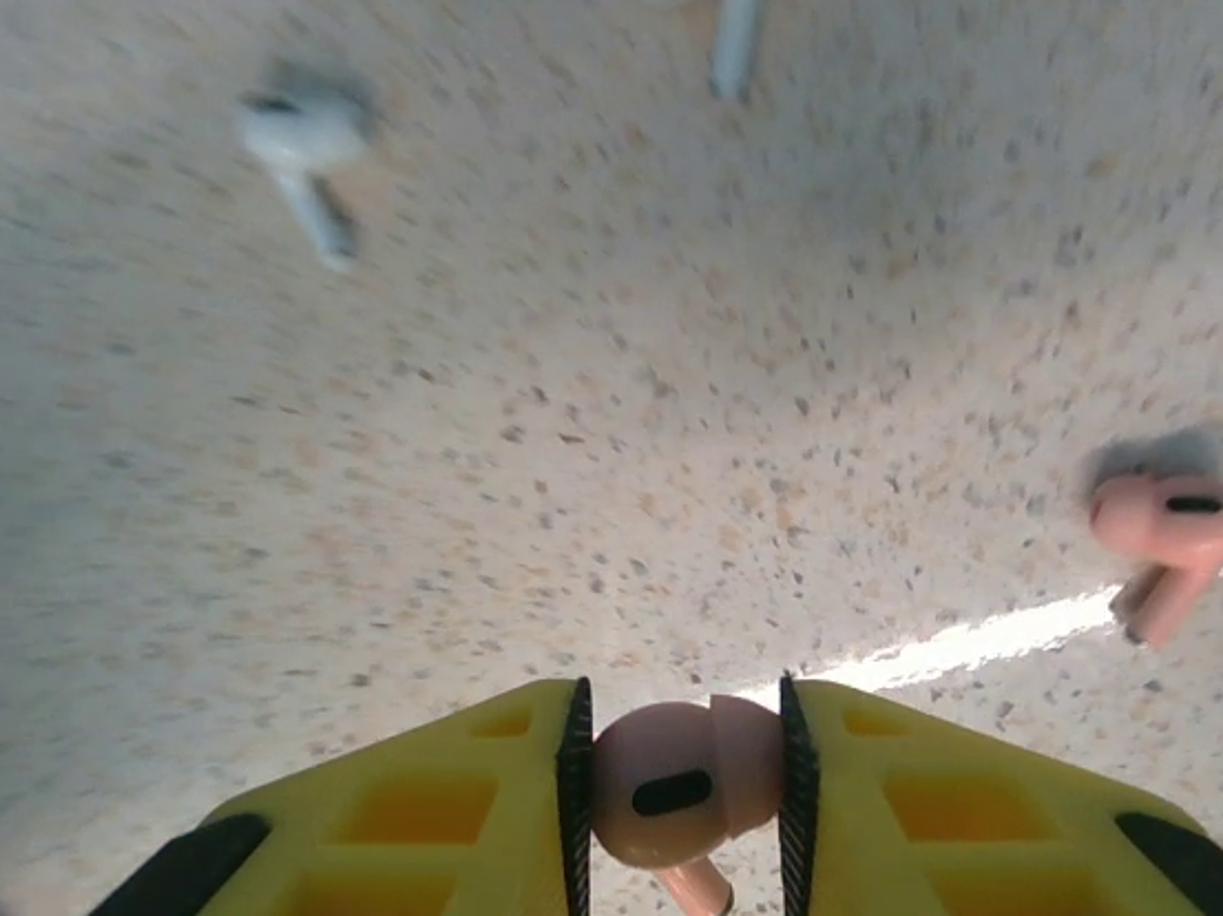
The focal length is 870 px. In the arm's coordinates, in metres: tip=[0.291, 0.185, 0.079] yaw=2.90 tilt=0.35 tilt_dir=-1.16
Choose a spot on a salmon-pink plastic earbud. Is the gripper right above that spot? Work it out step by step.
Salmon-pink plastic earbud: pixel (686, 777)
Spot straight below the gripper: (686, 726)
Gap right in the picture: about 0.002 m
Gap up in the picture: about 0.003 m
Picture right, in the arm's axes = (cos(yaw), sin(yaw)) = (cos(2.90), sin(2.90)) = (-0.971, 0.239)
Picture up, in the arm's axes = (-sin(yaw), cos(yaw)) = (-0.239, -0.971)
Move = gap right * picture right + gap up * picture up = 0.002 * (-0.971, 0.239) + 0.003 * (-0.239, -0.971) = (-0.003, -0.002) m
Goal = tip + move = (0.291, 0.185) + (-0.003, -0.002) = (0.288, 0.183) m
Length of the move = sqrt((-0.003)^2 + (-0.002)^2) = 0.004 m
Lined up (within 0.02 m)? 0.004 < 0.02, so yes
